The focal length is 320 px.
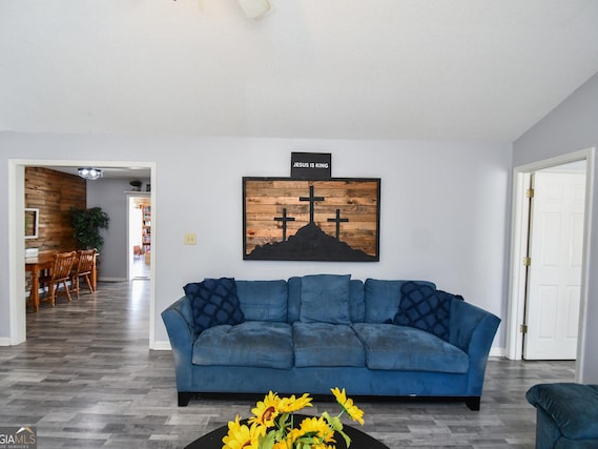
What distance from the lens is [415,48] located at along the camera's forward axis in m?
2.41

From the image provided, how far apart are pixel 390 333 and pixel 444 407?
2.24 ft

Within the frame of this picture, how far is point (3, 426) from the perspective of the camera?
2261mm

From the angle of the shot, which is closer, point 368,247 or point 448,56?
point 448,56

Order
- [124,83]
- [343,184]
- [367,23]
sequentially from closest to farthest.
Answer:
[367,23] < [124,83] < [343,184]

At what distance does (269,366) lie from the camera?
2.53 metres

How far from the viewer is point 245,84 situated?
285 cm

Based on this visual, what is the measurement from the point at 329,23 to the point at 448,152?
207 centimetres

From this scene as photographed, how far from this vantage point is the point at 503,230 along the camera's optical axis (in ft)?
11.8

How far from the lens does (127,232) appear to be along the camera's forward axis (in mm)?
7453

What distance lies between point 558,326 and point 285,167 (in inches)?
136

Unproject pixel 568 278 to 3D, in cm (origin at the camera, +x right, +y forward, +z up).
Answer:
(292, 344, -58)

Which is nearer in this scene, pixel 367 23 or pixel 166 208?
pixel 367 23

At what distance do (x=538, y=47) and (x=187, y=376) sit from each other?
12.0 feet

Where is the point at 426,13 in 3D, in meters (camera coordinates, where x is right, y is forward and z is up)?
(0.85, 2.13, 1.41)

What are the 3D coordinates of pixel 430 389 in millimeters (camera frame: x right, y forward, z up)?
(1044, 2540, -1311)

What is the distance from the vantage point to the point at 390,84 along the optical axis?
278 cm

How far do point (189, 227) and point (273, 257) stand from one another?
0.99 meters

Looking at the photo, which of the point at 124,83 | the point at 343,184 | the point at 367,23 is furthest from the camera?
the point at 343,184

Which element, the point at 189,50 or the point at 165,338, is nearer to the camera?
the point at 189,50

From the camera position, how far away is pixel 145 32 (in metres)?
2.37

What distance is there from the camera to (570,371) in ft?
10.5

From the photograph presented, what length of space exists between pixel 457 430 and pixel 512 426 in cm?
44
